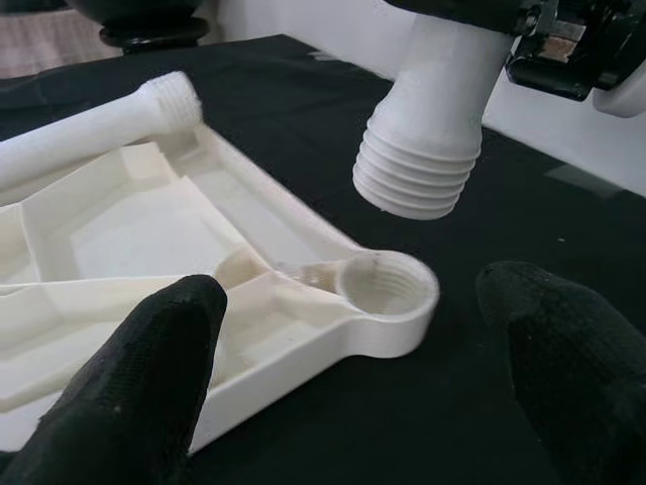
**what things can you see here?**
there's a white plastic frame with a threaded hole, a white tube lying on it, another white threaded piece held up by a black mechanism, two dark gripper fingers, and a black rounded object in the back.

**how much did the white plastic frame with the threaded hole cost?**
i can't tell what it cost from a photo.

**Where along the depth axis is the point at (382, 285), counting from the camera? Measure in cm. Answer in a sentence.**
The point at (382, 285) lies at roughly 24.5 cm from the camera.

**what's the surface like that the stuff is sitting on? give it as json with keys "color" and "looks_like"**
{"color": "black", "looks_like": "a flat surface with a dark cloth-like covering"}

